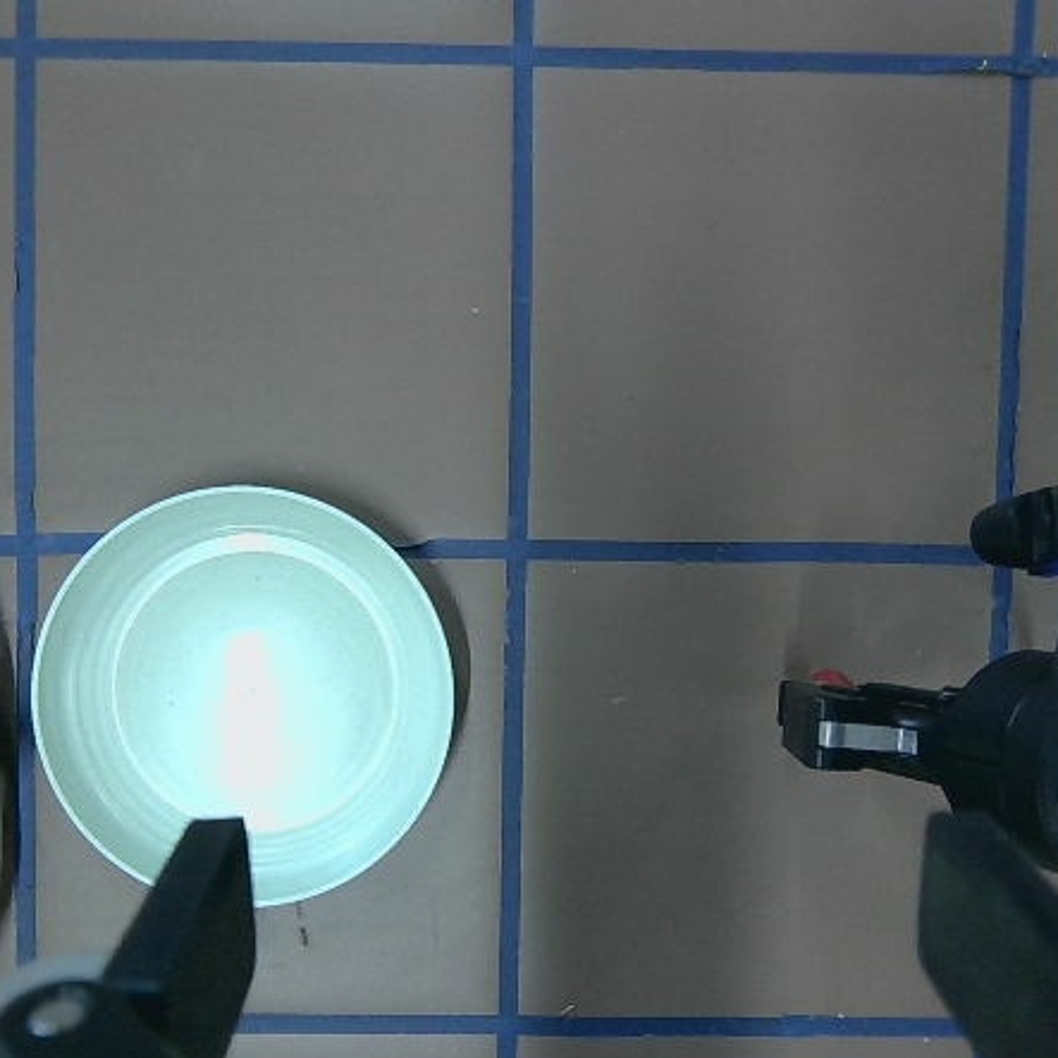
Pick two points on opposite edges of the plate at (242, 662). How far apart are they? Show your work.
Physical span ≈ 19.4 cm
Edge pixels: (36, 651), (449, 731)
Span in pixels = sqrt((449 - 36)^2 + (731 - 651)^2) = 421 px
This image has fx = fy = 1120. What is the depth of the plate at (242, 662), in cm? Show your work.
Distance from the camera = focal length * physical span / span in pixels = 1120 * 19.4 / 421 = 51.6 cm
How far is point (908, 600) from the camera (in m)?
0.542
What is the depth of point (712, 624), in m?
0.541
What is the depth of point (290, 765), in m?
0.537
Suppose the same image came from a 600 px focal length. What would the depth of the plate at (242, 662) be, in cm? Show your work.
Distance from the camera = focal length * physical span / span in pixels = 600 * 19.4 / 421 = 27.6 cm
